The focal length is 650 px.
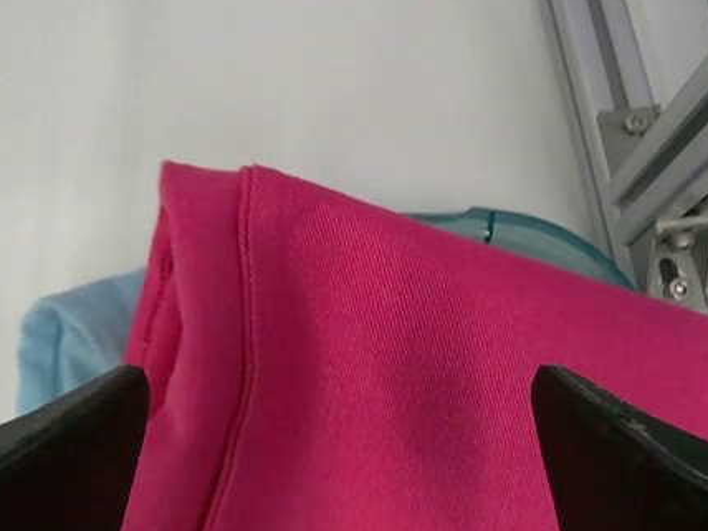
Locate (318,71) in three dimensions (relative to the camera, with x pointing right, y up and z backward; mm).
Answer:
(-24, 130, -440)

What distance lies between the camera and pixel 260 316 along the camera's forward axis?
0.215 m

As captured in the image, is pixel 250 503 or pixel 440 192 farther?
pixel 440 192

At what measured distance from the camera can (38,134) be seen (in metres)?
0.434

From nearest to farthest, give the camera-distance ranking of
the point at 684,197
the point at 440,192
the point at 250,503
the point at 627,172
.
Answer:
the point at 250,503 < the point at 684,197 < the point at 627,172 < the point at 440,192

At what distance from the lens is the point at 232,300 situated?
0.213 metres

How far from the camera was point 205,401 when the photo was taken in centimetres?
20.2

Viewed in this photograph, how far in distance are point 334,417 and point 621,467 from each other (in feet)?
0.447

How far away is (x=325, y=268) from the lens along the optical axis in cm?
22.3

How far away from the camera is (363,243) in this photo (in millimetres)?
225

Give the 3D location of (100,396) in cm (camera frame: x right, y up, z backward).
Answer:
(-4.8, -2.5, -12.1)

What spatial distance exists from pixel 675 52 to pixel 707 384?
0.279 metres

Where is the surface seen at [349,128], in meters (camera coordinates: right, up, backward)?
(-0.003, 0.089, -0.427)

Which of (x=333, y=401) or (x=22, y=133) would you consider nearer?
(x=333, y=401)

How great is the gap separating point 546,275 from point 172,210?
0.452 feet

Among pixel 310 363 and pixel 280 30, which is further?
pixel 280 30

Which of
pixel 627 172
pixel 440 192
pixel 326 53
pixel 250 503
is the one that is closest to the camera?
pixel 250 503

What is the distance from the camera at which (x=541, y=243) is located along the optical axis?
1.032ft

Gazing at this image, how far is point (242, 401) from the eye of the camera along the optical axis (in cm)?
21.1

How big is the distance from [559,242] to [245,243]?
6.54 inches

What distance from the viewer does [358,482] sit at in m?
0.230

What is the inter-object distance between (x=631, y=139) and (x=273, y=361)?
251 millimetres

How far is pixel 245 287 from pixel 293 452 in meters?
0.060
